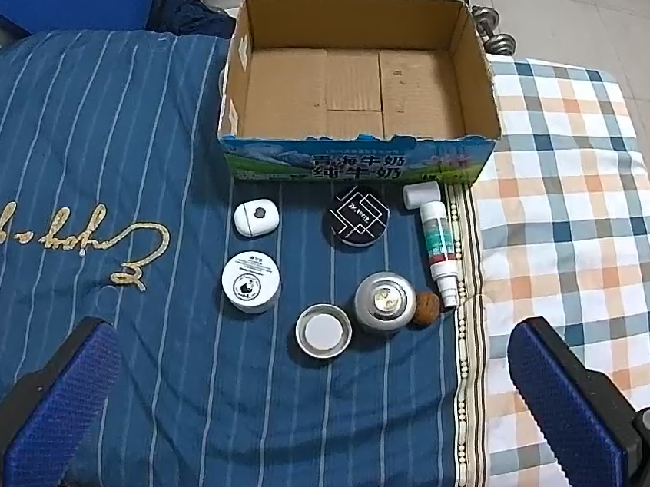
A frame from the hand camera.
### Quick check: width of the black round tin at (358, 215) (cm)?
About 7.4 cm

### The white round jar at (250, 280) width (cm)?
About 6.9 cm

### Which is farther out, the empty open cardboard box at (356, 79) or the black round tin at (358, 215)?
The empty open cardboard box

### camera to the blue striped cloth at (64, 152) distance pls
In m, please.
About 0.629 m

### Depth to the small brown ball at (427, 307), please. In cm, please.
About 51.6 cm

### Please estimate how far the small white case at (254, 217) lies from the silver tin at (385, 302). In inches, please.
About 7.6 in

